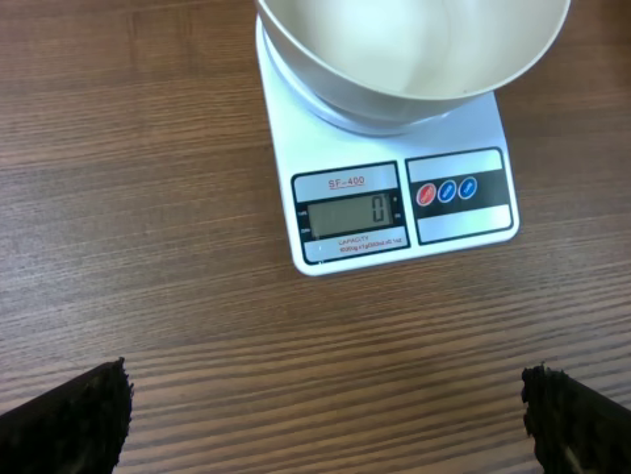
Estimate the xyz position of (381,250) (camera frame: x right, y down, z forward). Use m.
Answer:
(0.041, 0.009, 0.264)

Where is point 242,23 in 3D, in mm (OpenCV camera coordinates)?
(-50, -146, 294)

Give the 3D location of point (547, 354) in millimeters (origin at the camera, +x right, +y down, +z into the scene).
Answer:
(159, 80, 282)

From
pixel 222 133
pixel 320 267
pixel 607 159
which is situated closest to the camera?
pixel 320 267

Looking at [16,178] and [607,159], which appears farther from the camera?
[607,159]

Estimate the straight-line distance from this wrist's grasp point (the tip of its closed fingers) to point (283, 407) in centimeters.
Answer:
18.1

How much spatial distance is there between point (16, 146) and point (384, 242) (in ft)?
0.763

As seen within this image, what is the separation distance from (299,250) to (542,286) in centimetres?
17.3

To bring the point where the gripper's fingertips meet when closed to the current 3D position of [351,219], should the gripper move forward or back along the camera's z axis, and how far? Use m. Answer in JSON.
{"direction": "forward", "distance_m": 0.167}

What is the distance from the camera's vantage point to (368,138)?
266 mm

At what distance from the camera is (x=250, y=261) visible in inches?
10.66

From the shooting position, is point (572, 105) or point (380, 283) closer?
point (380, 283)

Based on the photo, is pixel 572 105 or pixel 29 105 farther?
pixel 572 105

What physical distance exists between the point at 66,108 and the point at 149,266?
11.3 cm

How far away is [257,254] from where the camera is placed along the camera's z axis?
27.2 centimetres

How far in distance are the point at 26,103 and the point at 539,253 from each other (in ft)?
1.149

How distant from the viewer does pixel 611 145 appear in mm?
311

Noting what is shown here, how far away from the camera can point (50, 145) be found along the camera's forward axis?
26.9 centimetres

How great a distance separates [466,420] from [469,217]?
131 millimetres

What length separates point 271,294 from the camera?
0.269 meters

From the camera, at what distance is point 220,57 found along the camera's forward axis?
0.289 m

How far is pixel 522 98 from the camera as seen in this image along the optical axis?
1.013 ft

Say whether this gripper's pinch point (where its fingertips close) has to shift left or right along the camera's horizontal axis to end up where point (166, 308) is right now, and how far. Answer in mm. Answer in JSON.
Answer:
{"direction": "left", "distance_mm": 94}

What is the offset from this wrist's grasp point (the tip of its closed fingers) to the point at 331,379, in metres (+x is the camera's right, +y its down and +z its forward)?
(0.006, 0.055, 0.170)

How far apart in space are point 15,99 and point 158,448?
229mm

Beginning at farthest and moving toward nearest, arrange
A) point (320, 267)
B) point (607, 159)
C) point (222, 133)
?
point (607, 159), point (222, 133), point (320, 267)

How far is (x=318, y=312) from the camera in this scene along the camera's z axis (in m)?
0.270
